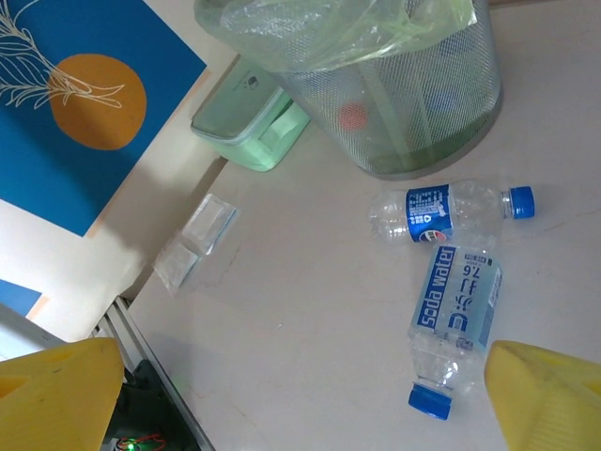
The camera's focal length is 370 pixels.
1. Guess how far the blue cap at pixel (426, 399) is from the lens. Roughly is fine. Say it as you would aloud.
thirty centimetres
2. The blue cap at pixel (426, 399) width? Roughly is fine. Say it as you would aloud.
two centimetres
